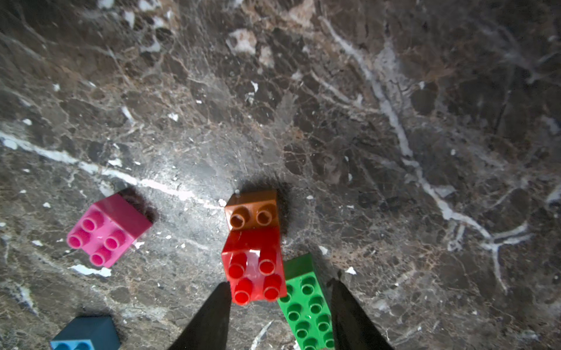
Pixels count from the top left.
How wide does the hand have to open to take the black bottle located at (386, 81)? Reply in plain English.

I'd need a view that shows the black bottle, and this one doesn't.

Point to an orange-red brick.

(253, 264)

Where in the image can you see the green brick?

(306, 305)

